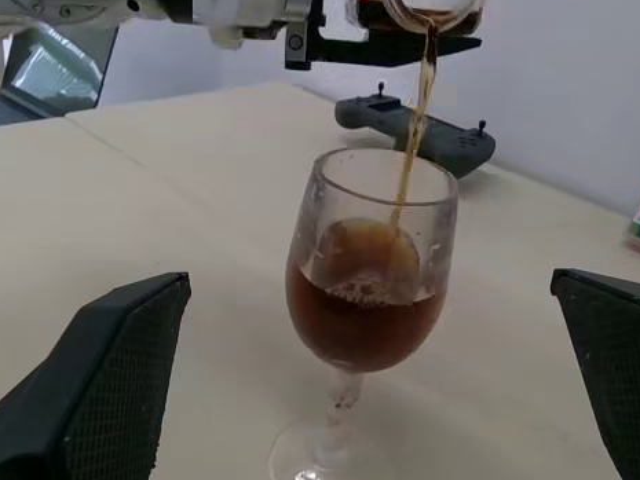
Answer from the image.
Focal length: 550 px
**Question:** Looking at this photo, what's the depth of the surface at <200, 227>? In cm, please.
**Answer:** 49.9 centimeters

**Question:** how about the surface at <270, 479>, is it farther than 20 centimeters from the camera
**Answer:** yes

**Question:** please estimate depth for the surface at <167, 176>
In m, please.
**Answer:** 0.587 meters

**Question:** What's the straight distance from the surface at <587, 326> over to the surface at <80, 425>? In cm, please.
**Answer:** 8.0 centimeters

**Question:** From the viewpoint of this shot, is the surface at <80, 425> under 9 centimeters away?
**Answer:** yes

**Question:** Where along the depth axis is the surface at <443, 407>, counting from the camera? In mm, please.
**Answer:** 341 millimeters

